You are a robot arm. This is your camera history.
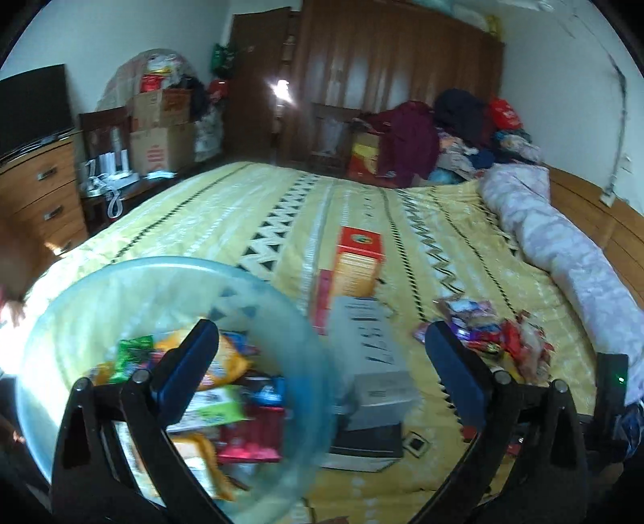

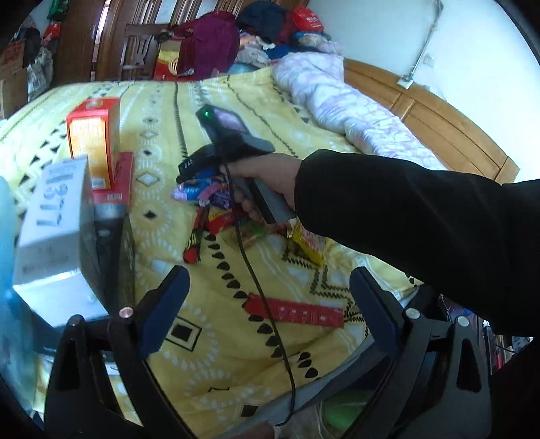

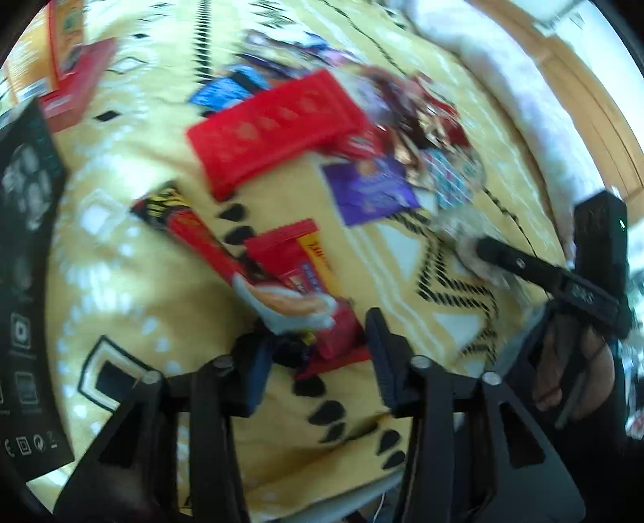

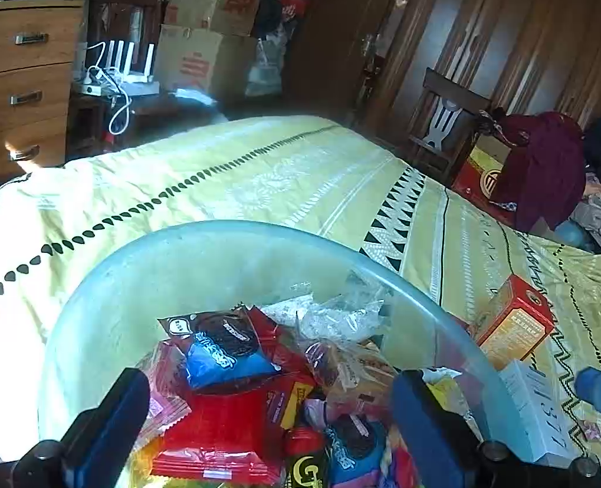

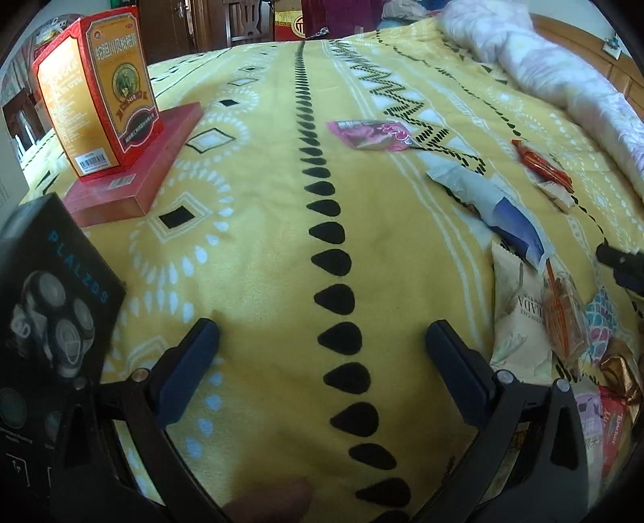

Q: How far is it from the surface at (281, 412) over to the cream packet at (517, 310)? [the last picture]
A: About 4.8 inches
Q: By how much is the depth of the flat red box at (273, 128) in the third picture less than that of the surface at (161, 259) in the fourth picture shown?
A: 3.7 inches
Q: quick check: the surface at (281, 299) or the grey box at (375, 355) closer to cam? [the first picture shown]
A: The grey box at (375, 355)
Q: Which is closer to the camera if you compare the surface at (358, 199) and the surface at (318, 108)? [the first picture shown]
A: The surface at (358, 199)
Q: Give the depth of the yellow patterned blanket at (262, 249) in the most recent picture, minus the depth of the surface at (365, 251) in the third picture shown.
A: -1.2 inches
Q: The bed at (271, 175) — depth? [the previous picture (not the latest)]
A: About 27.7 inches
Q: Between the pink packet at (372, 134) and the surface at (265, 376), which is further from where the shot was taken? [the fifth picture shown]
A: The pink packet at (372, 134)
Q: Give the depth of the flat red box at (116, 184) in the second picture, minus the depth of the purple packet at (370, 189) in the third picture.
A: 4.5 inches
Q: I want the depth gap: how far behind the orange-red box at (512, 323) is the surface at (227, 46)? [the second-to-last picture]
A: About 39.8 inches
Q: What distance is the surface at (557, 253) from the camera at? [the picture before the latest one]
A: About 48.0 inches
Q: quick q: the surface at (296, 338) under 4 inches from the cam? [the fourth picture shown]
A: No
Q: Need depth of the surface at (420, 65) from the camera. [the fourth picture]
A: About 72.6 inches
